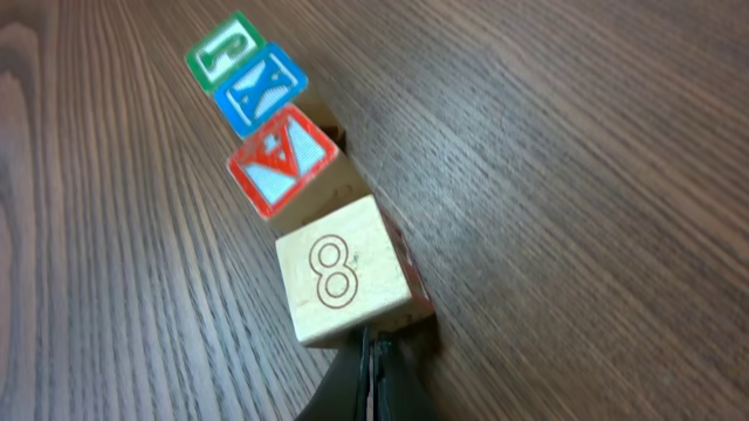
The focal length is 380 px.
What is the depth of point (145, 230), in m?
0.166
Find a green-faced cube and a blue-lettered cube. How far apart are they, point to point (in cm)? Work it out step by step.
Green-faced cube: at (232, 41), depth ~ 14.4 cm
Blue-lettered cube: at (261, 88), depth ~ 12.8 cm
Offset in the image plane ~ 2.8 cm
Depth offset = 14.4 - 12.8 = 1.6 cm
Total distance = sqrt(offset in the image plane**2 + depth offset**2) = sqrt(2.8**2 + 1.6**2) = 3.2 cm
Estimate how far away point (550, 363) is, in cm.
9.7
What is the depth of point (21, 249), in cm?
19.2
